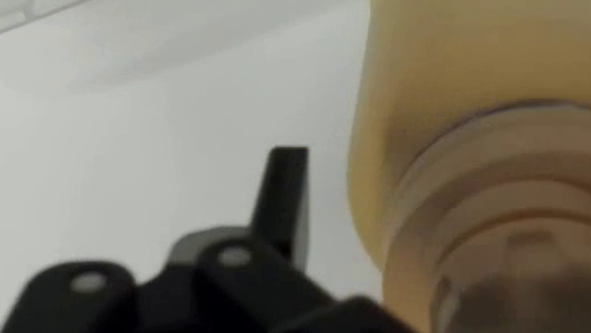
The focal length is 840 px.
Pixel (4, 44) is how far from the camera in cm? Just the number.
43.3
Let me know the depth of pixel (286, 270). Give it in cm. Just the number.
11.7
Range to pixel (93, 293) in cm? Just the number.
11.1
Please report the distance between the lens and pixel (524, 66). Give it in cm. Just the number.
19.3
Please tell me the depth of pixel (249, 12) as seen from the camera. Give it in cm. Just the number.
40.5
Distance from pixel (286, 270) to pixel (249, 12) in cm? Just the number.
30.2
